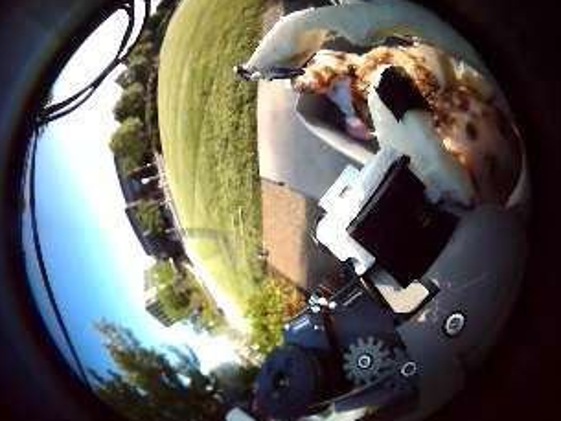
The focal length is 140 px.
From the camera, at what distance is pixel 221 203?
246.3 centimetres

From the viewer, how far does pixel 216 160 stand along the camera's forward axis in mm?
2013

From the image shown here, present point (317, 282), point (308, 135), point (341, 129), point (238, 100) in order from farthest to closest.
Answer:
point (317, 282) → point (238, 100) → point (308, 135) → point (341, 129)

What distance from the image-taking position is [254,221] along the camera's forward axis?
6.094ft

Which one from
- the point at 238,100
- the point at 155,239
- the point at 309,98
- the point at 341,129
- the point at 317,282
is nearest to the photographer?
the point at 309,98

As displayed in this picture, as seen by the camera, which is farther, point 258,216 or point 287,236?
point 258,216

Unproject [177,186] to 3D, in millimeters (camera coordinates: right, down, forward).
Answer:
(-3526, -824, 4058)

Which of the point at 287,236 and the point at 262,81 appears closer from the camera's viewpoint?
the point at 262,81

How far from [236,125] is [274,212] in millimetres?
1071

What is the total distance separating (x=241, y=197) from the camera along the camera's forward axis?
6.039ft

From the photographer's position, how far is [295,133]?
1.397 ft

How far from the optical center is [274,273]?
2.099 meters

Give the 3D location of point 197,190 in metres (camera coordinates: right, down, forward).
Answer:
(-2.143, -0.527, 3.269)

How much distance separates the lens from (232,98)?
1.234m

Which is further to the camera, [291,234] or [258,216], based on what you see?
[258,216]

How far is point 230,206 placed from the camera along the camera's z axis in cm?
222.1

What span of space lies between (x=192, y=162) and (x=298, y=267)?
3254 millimetres

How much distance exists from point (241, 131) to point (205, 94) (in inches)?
48.84

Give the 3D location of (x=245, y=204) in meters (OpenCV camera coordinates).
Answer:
(-0.470, -0.074, 1.852)

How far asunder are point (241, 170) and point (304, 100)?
150.7 cm

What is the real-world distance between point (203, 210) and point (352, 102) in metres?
4.022

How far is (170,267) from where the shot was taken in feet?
16.351

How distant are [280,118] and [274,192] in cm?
98.0
